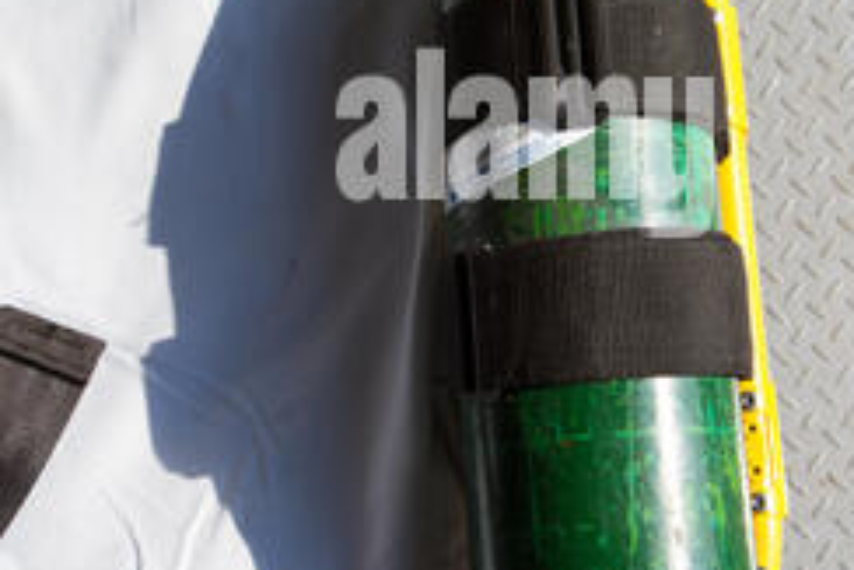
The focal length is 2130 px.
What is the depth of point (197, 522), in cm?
81.8
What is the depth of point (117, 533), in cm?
80.6
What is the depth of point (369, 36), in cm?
89.2
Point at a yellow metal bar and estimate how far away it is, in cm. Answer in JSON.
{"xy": [747, 232], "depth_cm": 106.1}
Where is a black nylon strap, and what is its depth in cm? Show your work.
Position in the image: (603, 309)
Opposite edges: (463, 319), (747, 302)
Size in pixels = sqrt((747 - 463)**2 + (319 - 302)**2) = 285 px
Actual size ~ 10.7 cm
Distance from the camera = focal length * actual size / size in pixels = 2130 * 10.7 / 285 = 80.0 cm
